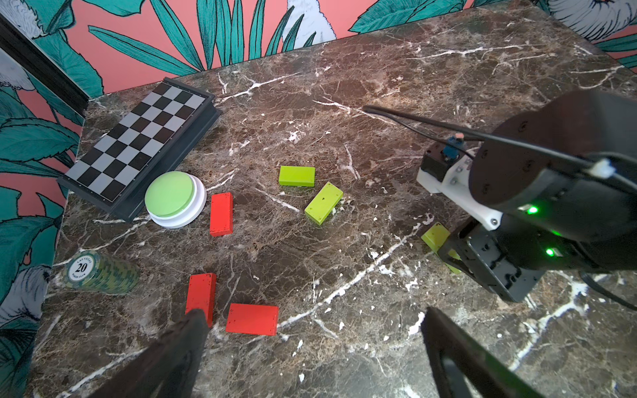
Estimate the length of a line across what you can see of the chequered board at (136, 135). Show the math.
Actual size ≈ 22.3 cm
Edges: (88, 189), (179, 88)
Apparent size = √((179 − 88)² + (189 − 88)²) = 136 px
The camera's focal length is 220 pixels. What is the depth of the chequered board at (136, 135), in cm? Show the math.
Distance = focal length × actual size ÷ apparent size = 220 × 22.3 ÷ 136 = 36.1 cm
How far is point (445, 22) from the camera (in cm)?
56.1
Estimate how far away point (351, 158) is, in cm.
39.1
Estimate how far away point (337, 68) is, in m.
0.499
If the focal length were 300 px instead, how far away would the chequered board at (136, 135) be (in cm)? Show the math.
Distance = focal length × actual size ÷ apparent size = 300 × 22.3 ÷ 136 = 49.2 cm
